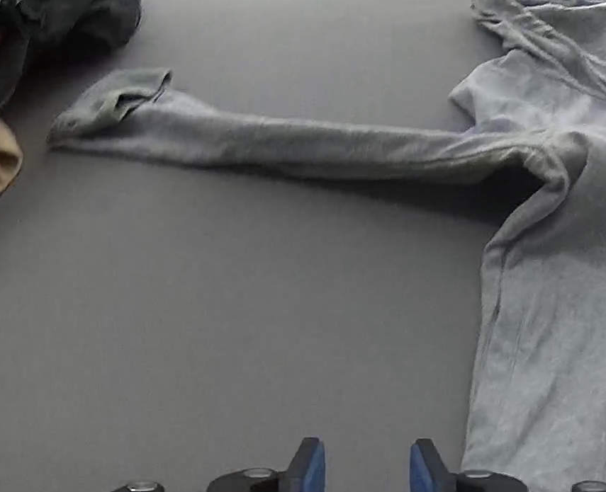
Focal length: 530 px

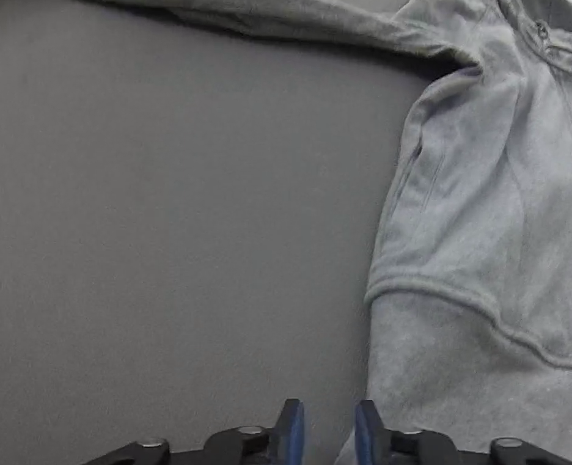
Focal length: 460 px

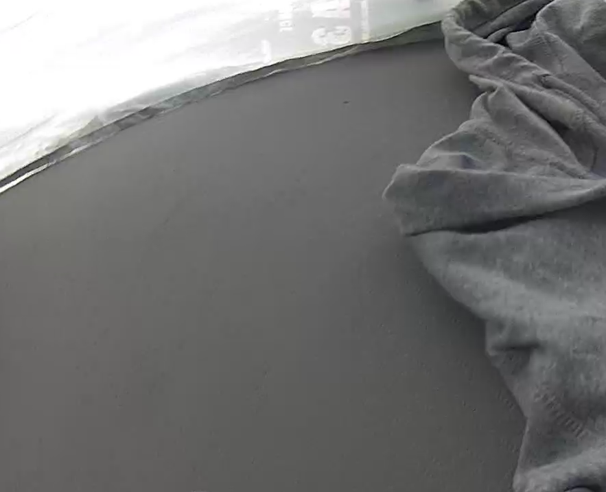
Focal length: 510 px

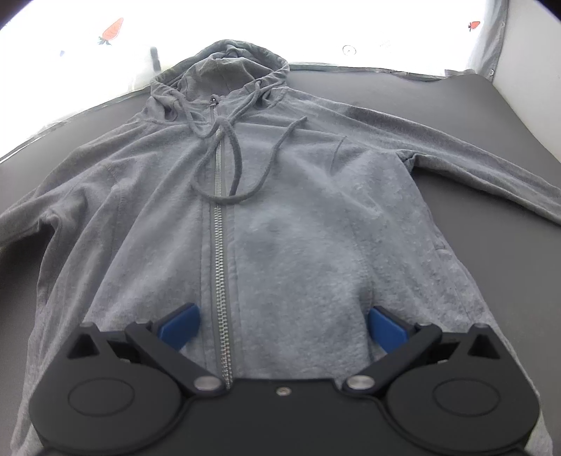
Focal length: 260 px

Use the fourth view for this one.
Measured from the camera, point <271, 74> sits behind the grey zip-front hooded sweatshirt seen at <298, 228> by seven inches.
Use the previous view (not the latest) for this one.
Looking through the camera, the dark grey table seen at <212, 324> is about nine inches away.
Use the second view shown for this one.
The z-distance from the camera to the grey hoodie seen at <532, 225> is ten inches.
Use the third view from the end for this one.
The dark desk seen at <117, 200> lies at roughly eight inches from the camera.
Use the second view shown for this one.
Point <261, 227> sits nine inches from the camera.
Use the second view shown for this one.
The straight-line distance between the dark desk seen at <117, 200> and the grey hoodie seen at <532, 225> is nine inches.
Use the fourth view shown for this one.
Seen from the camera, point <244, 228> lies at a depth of seven inches.
